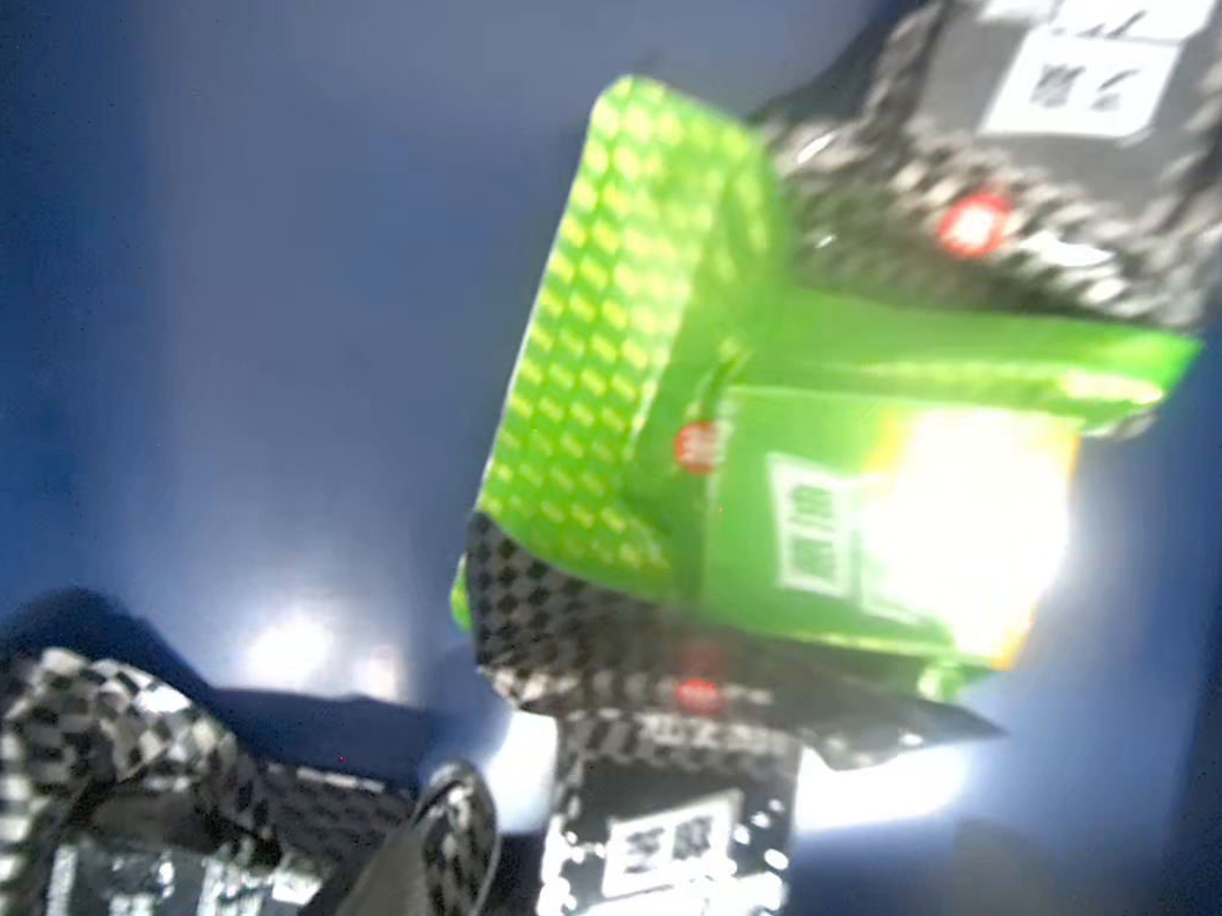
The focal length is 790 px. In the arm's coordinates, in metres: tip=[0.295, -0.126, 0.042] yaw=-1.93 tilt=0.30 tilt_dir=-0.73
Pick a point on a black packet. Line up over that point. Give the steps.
Black packet: at (667, 893)
Going straight down, the gripper lands at: (689, 801)
Offset right in the picture ≈ -0.003 m
Offset up in the picture ≈ -0.012 m
Picture right, in the arm's axes = (cos(yaw), sin(yaw)) = (cos(-1.93), sin(-1.93)) = (-0.352, -0.936)
Picture up, in the arm's axes = (-sin(yaw), cos(yaw)) = (0.936, -0.352)
Move = offset right × picture right + offset up × picture up = -0.003 × (-0.352, -0.936) + (-0.012) × (0.936, -0.352) = (-0.010, 0.007) m
Goal = tip + move = (0.295, -0.126) + (-0.010, 0.007) = (0.285, -0.119) m
Distance to move = √((-0.010)² + 0.007²) = 0.012 m
Lined up before the move (within 0.02 m)? 0.012 < 0.02, so yes
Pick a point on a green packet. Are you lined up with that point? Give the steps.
Green packet: at (802, 479)
Going straight down, the gripper lands at: (689, 801)
Offset right in the picture ≈ 0.013 m
Offset up in the picture ≈ 0.041 m
Picture right, in the arm's axes = (cos(yaw), sin(yaw)) = (cos(-1.93), sin(-1.93)) = (-0.352, -0.936)
Picture up, in the arm's axes = (-sin(yaw), cos(yaw)) = (0.936, -0.352)
Move = offset right × picture right + offset up × picture up = 0.013 × (-0.352, -0.936) + 0.041 × (0.936, -0.352) = (0.034, -0.027) m
Goal = tip + move = (0.295, -0.126) + (0.034, -0.027) = (0.329, -0.153) m
Distance to move = √(0.034² + (-0.027)²) = 0.043 m
Lined up (within 0.02 m)? 0.043 ≥ 0.02, so no
